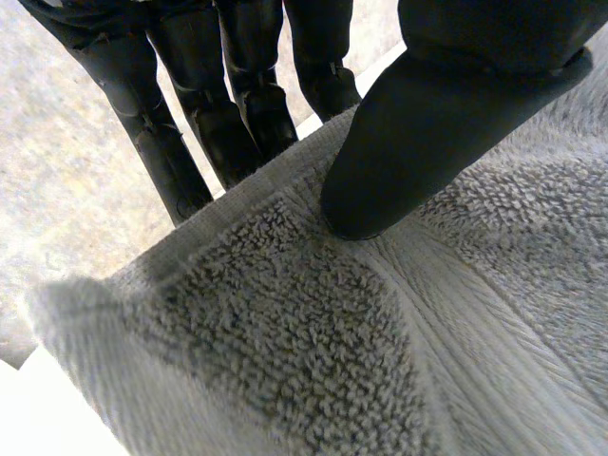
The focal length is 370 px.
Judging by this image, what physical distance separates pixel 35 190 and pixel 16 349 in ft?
0.810

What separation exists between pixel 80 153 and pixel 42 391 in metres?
0.329

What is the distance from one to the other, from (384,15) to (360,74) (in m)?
0.131

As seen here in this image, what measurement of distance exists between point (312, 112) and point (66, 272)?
508 millimetres

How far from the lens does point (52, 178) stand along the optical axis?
21.43 inches

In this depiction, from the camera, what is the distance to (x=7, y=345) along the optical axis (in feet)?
1.838

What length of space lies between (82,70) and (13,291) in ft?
1.119

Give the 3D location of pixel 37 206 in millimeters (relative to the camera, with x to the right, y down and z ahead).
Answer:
(-393, -36, 543)

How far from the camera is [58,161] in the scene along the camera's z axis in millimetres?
543

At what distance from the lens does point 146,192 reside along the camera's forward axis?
2.003ft

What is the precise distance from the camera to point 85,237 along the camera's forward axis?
58.2 cm

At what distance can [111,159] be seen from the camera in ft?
1.886

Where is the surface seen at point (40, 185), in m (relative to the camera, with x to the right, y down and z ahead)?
(-0.386, -0.066, 0.539)

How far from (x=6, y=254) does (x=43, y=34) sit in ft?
1.026

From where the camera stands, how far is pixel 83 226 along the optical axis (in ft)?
1.892

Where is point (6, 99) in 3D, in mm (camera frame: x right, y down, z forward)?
(-403, -178, 499)

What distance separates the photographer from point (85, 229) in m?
0.580

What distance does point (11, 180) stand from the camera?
1.711 feet
